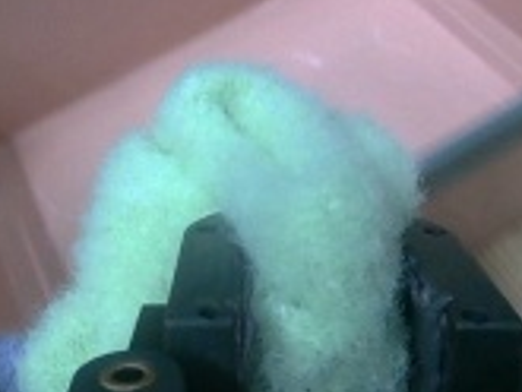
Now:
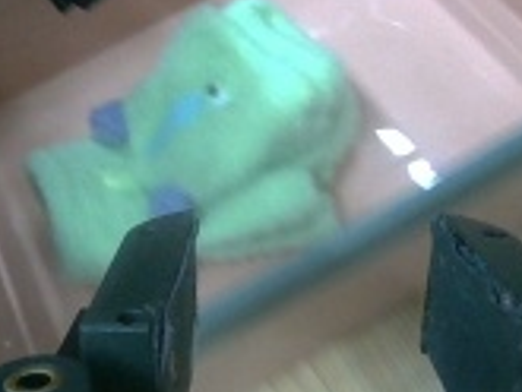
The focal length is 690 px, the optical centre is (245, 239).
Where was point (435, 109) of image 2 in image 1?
[438, 115]
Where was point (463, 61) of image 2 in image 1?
[462, 72]
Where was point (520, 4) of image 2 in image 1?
[512, 20]
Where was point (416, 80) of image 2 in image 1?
[419, 91]
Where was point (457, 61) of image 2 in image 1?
[456, 73]
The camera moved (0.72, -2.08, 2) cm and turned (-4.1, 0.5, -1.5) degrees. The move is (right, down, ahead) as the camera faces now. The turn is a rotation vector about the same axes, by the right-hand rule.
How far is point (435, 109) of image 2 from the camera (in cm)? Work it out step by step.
In image 1: (438, 115)
Lens distortion: small
Without the rotation = (438, 115) rotated by (4.1, -0.5, 1.5) degrees = (438, 69)
Parallax in y = 69 - 109 = -40 px
Pixels from centre = 69 - 239 = -170 px
Depth = (focal length * move down - pixels from centre * move ahead) / parallax = (690 * (-2.08) - (-170) * 2) / (-40) = (-1435.2 - (-340)) / (-40) = -1095.2 / (-40) = 27.4 cm
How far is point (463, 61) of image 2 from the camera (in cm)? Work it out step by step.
In image 1: (462, 72)
Lens distortion: small
Without the rotation = (462, 72) rotated by (4.1, -0.5, 1.5) degrees = (465, 25)
Parallax in y = 25 - 61 = -36 px
Pixels from centre = 25 - 239 = -214 px
Depth = (focal length * move down - pixels from centre * move ahead) / parallax = (690 * (-2.08) - (-214) * 2) / (-36) = (-1435.2 - (-428)) / (-36) = -1007.2 / (-36) = 28.0 cm
